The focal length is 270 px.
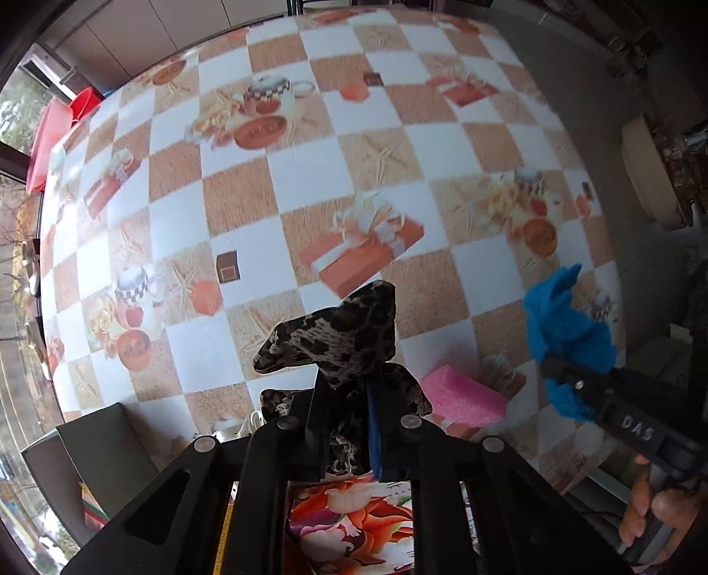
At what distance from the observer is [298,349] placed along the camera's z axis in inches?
3.45

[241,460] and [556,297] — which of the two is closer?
[241,460]

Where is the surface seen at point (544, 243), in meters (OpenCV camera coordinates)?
(0.204, -0.061, 0.223)

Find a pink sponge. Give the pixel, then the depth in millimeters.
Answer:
(463, 392), 190 millimeters

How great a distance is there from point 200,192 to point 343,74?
0.196 metres

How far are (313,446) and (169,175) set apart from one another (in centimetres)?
27.7

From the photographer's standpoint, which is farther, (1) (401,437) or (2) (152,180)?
(2) (152,180)

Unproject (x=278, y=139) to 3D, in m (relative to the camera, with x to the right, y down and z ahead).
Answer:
(-0.064, -0.151, 0.215)

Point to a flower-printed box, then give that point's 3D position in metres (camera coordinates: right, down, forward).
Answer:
(348, 522), at (0.001, 0.160, 0.150)

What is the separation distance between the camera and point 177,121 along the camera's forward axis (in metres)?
0.209

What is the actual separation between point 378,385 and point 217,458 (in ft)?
0.200

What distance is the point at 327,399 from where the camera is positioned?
9.1 cm

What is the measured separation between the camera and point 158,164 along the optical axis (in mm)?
208

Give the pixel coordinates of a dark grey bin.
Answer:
[101,460]

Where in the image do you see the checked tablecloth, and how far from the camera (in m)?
(309, 177), 0.216 m

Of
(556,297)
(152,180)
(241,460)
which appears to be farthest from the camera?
(152,180)

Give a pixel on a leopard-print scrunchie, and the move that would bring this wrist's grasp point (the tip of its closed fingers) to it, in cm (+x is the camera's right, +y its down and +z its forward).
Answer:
[340, 331], offset (-0.2, -2.6, -5.3)

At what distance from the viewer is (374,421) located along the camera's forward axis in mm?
80

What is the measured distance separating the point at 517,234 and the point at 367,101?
0.199m

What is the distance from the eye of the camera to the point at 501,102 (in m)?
0.225

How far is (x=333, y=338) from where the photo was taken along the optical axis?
79mm

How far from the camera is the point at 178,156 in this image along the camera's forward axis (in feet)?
0.689
